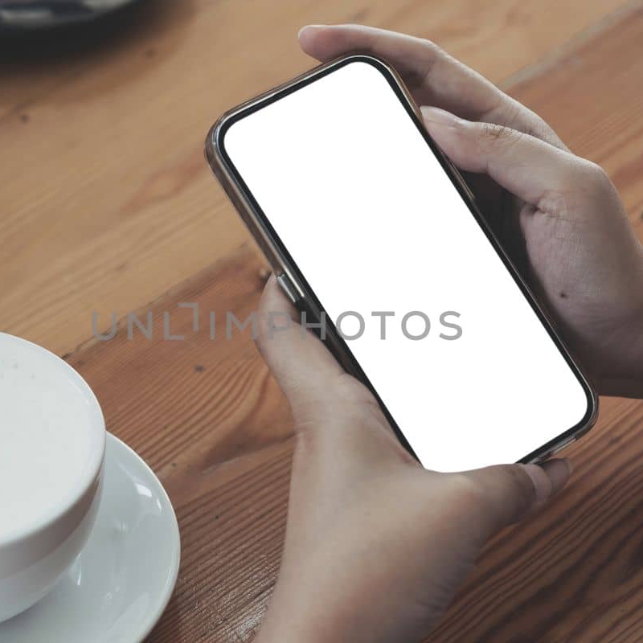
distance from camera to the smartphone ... 59 cm
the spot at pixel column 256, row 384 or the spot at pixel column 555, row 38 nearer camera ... The spot at pixel column 256, row 384
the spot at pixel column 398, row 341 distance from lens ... 57 cm
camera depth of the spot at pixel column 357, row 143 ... 59 cm
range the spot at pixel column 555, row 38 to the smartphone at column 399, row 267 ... 25 cm
